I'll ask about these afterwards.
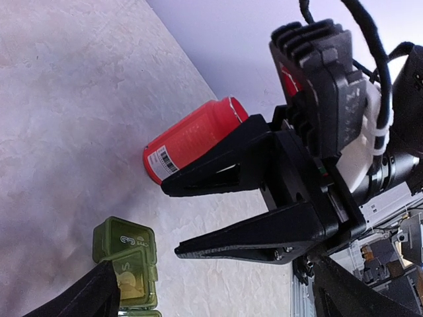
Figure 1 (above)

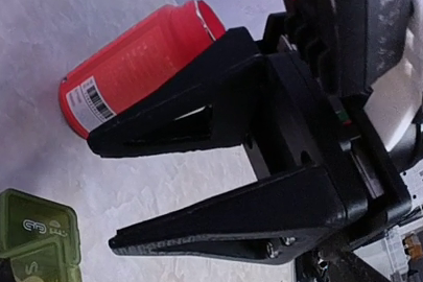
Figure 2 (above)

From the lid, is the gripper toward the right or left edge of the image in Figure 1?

Right

